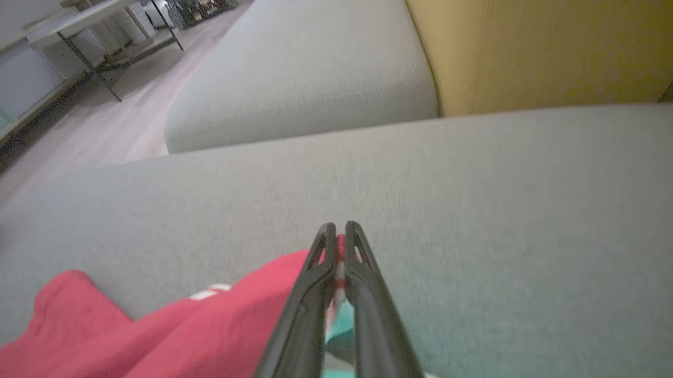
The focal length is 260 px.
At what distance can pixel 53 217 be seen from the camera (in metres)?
0.339

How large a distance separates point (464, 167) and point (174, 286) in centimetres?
27.1

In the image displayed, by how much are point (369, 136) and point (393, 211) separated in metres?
0.121

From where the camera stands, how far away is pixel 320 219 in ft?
0.737

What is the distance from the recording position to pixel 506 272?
0.547 ft

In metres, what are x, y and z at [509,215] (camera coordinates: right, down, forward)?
(0.129, 0.004, 0.192)

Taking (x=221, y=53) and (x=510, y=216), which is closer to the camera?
(x=510, y=216)

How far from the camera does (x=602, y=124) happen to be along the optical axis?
245mm

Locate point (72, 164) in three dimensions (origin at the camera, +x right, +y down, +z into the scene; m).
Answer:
(-1.382, -0.239, 1.296)

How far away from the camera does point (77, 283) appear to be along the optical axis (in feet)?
0.729

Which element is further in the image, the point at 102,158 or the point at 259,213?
the point at 102,158

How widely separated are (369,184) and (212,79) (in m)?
0.493

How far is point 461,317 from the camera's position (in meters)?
0.157

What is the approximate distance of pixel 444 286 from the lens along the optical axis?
16.9 cm

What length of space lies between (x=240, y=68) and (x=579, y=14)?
54.7cm

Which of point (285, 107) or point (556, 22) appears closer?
point (556, 22)

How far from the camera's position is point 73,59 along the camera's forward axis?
1891 mm

